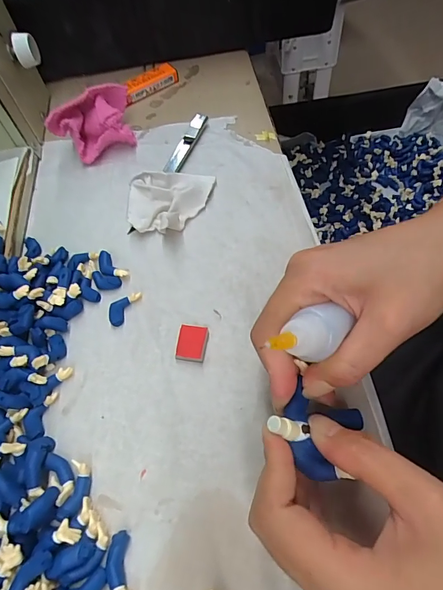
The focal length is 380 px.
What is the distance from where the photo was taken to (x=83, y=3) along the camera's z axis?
354mm

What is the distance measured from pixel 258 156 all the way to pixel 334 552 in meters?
0.287

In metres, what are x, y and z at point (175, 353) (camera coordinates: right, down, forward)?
(-0.030, 0.037, 0.241)

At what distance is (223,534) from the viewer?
7.51 inches

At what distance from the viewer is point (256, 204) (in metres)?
0.301

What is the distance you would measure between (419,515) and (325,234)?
45.7 cm

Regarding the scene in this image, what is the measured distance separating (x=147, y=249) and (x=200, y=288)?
0.057m

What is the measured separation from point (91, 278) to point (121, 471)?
0.132 meters

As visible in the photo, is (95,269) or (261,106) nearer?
(95,269)

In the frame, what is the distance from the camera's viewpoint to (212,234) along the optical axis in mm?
290

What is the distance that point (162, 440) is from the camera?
0.216 m

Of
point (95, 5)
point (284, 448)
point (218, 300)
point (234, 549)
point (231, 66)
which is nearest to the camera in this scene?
point (284, 448)

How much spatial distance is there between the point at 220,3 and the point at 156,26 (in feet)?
0.218

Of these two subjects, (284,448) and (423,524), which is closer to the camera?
(423,524)

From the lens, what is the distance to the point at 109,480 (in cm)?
20.8

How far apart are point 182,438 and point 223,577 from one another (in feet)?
0.223

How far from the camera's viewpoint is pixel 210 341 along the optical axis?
0.801 feet

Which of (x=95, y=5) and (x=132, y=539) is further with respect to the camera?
(x=95, y=5)

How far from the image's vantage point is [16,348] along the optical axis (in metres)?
0.236

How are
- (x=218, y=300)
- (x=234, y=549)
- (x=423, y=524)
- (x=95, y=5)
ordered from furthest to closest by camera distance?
(x=95, y=5)
(x=218, y=300)
(x=234, y=549)
(x=423, y=524)

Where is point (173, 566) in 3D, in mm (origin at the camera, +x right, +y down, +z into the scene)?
(-23, 133, 185)

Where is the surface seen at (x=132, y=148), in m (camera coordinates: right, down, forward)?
(-0.081, -0.135, 0.347)

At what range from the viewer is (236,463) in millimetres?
207
